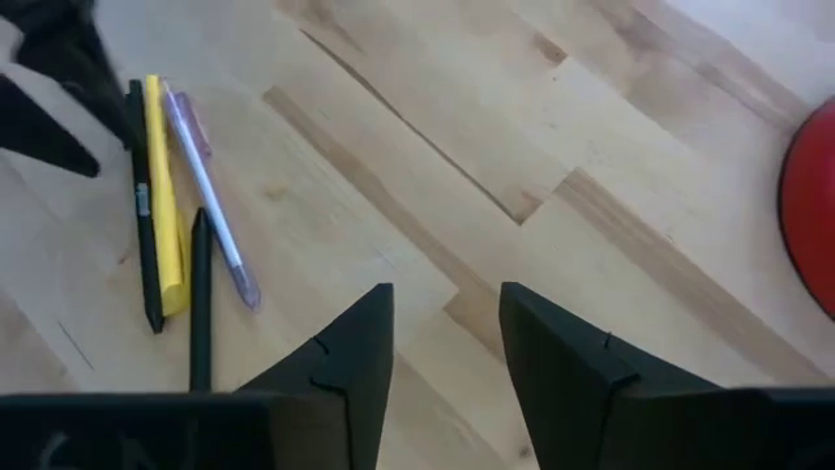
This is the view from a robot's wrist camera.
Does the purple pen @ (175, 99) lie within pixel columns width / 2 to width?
no

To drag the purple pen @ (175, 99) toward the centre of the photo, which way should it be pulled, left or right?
right

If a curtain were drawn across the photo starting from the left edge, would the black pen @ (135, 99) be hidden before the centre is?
yes

